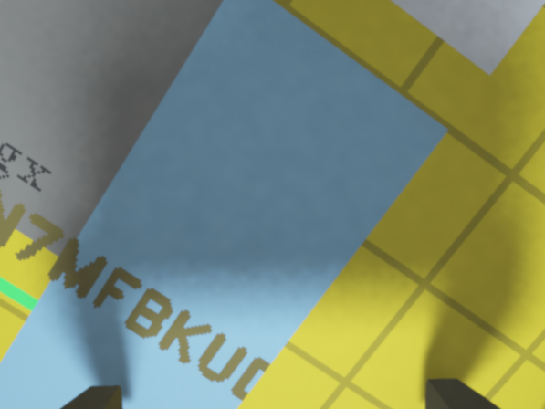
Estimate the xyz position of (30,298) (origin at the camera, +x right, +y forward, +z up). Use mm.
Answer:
(-66, 97, -25)

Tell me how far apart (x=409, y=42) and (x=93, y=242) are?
94 millimetres

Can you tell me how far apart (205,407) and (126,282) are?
42 mm

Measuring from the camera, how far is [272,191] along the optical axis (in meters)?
0.092

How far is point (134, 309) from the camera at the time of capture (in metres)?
0.097

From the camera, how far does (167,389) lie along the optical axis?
0.101m

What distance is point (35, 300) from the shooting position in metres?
0.097

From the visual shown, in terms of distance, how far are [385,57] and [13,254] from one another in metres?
0.108

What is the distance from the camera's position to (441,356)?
0.098 meters

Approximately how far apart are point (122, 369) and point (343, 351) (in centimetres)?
6.2

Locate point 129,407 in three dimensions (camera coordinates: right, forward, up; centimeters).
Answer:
(-4.1, 10.2, -5.8)

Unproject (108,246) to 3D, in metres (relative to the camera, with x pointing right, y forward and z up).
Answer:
(-0.043, 0.094, -0.011)

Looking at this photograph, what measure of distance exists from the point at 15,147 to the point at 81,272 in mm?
36

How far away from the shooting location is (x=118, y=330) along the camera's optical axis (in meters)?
0.098

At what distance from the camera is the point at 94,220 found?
93 mm

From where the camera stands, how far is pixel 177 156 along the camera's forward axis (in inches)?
3.56

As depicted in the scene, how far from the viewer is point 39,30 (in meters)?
0.086
